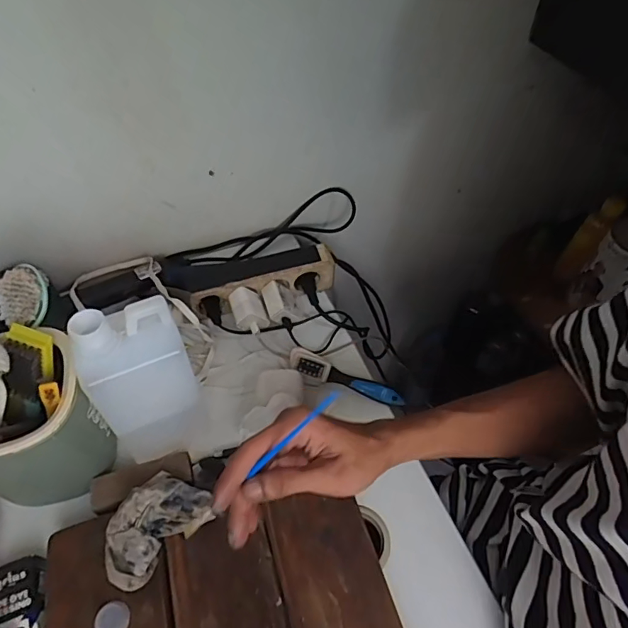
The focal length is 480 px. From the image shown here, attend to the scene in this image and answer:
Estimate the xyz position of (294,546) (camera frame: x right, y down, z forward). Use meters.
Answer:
(-0.018, 0.213, 0.435)

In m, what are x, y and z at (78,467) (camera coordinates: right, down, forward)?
(-0.230, 0.150, 0.464)

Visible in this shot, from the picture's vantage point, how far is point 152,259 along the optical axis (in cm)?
65.4

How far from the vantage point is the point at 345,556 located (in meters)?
0.43

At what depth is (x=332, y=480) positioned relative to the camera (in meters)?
0.36

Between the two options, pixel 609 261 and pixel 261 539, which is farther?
pixel 609 261

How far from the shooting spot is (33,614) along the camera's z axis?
16.09 inches

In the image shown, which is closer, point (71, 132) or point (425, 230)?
point (71, 132)

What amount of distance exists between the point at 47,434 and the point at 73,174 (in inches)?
12.75

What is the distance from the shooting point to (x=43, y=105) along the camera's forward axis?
19.43 inches

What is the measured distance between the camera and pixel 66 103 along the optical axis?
0.50 meters

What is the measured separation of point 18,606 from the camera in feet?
1.34

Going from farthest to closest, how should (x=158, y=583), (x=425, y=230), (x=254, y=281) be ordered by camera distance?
(x=425, y=230)
(x=254, y=281)
(x=158, y=583)

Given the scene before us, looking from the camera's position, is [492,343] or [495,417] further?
[492,343]

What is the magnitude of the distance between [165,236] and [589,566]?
607mm

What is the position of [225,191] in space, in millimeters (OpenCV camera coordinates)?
(-125, -172, 671)

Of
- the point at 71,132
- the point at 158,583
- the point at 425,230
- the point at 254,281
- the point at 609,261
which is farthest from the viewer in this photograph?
the point at 425,230

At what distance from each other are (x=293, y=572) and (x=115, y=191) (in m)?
0.48

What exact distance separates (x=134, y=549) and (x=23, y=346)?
0.644 ft

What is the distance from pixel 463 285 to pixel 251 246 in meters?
0.60

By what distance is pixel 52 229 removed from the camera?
1.993 feet

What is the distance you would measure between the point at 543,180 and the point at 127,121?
0.78 m

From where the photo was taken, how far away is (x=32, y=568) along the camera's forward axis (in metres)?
0.43
